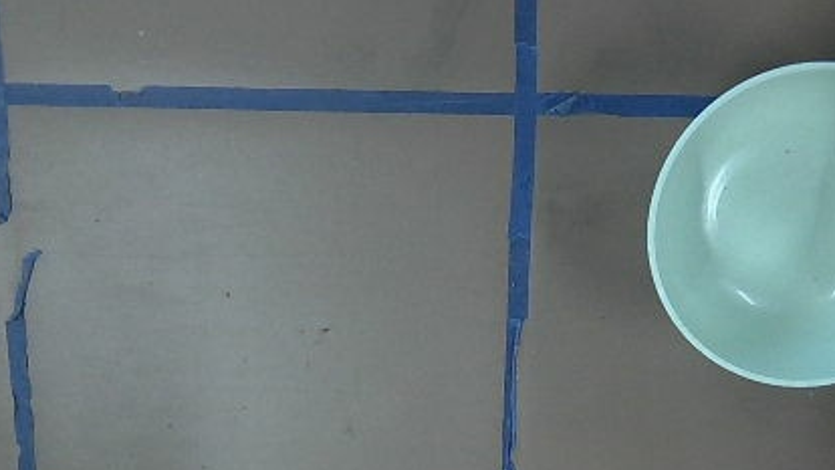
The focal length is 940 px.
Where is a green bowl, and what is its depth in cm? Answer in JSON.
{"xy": [811, 212], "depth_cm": 43.3}
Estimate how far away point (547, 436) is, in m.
0.466
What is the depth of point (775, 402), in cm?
46.1
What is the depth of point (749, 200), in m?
0.433
